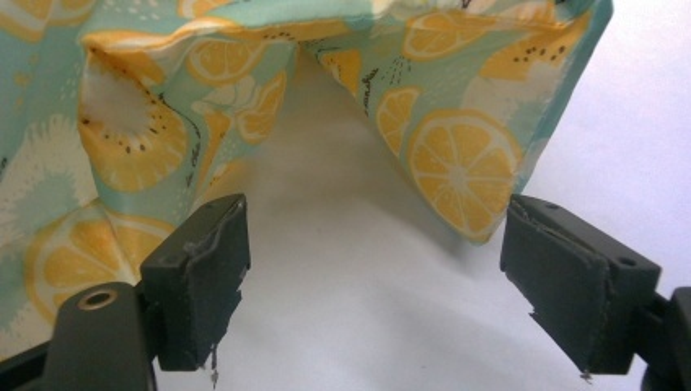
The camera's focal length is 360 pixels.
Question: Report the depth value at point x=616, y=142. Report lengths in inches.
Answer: It's 7.1 in away.

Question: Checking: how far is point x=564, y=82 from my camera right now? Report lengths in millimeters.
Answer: Estimated at 104 mm.

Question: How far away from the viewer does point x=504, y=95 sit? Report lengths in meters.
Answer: It's roughly 0.114 m from the lens.

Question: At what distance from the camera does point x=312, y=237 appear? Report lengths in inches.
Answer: It's about 6.4 in away.

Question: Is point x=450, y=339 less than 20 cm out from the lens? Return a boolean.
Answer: true

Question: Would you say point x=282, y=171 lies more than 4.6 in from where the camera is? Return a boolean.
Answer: true

